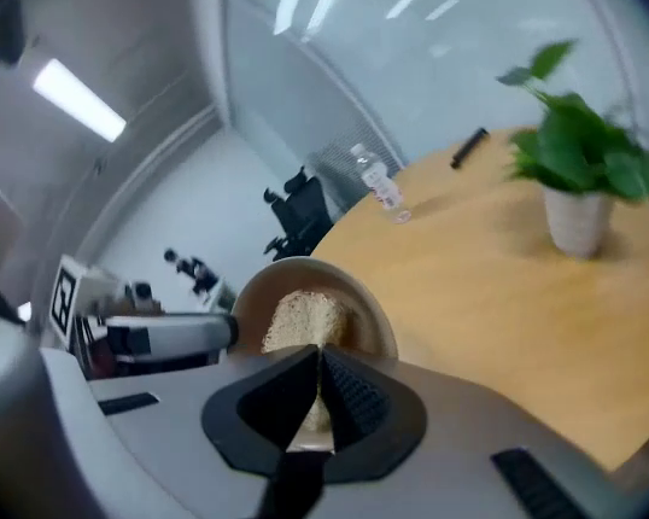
estimated 3D distance, the point at (358,190) to the point at (161,250): 3.2 m
the point at (340,95) camera distance: 0.8 m
nearer of the point at (215,256) and the point at (450,136): The point at (450,136)
distance camera to the point at (362,203): 0.8 m
greater camera distance (the point at (186,185), the point at (358,190)): The point at (186,185)
